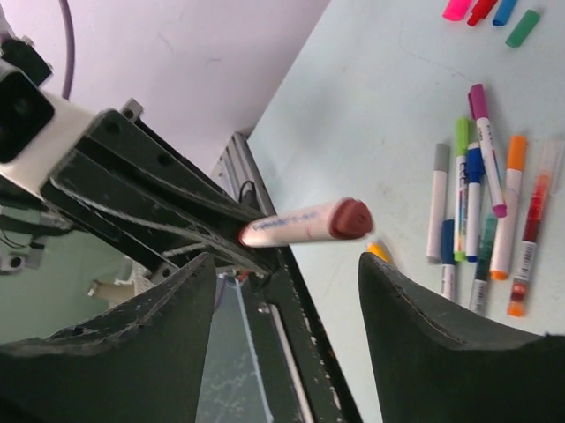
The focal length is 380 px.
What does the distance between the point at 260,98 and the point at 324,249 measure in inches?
18.01

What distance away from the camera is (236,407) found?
56.1 cm

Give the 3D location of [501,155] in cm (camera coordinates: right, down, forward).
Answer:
(19.3, -4.9, 32.9)

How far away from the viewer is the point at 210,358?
0.671m

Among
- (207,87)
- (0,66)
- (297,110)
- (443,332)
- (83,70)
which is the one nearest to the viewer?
(443,332)

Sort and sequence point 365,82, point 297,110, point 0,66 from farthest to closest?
point 297,110 > point 365,82 > point 0,66

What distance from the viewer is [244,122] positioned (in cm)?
85.7

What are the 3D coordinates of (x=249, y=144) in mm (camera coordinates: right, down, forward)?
(-68, -138, 791)

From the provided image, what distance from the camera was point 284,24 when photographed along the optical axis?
0.744 metres

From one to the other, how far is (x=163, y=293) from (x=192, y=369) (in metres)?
0.026

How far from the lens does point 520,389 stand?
4.9cm

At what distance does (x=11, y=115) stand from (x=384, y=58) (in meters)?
0.441

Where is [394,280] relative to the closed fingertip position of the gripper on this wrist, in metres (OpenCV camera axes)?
(0.030, 0.001, -0.043)

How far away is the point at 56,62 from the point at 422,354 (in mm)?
808

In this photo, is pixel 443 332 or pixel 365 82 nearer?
pixel 443 332

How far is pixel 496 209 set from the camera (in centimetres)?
30.0

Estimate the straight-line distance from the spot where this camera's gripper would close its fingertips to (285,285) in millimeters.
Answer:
408

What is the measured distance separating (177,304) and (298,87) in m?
0.637

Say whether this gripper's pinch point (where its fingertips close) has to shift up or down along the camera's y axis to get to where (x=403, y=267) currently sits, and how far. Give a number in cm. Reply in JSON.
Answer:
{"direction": "down", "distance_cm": 3.9}

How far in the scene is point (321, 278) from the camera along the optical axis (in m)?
0.488

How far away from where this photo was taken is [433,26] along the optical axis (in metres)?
0.444

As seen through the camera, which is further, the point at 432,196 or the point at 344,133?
the point at 344,133

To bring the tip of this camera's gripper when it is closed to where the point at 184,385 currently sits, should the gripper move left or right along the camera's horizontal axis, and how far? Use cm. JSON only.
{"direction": "left", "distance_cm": 2.8}

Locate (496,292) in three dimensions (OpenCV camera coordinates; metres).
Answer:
(0.174, 0.066, 0.304)

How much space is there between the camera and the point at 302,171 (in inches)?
23.38

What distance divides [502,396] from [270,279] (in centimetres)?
54.0
